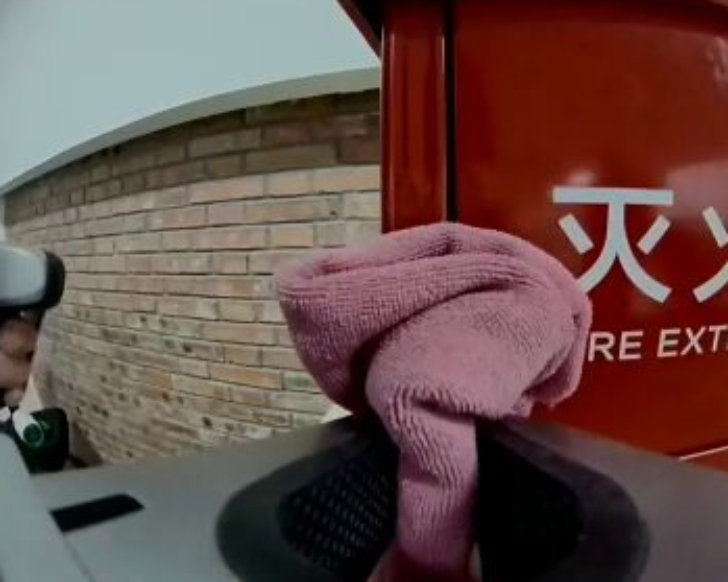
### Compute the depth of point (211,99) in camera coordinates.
The depth is 57.1 cm.

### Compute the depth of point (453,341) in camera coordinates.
The depth is 7.6 cm.

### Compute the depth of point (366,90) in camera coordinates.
The depth is 58.8 cm.

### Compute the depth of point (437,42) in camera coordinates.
The depth is 9.0 cm.

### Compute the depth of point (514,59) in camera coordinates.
The depth is 8.2 cm.

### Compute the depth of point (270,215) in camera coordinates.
The depth is 71.1 cm.

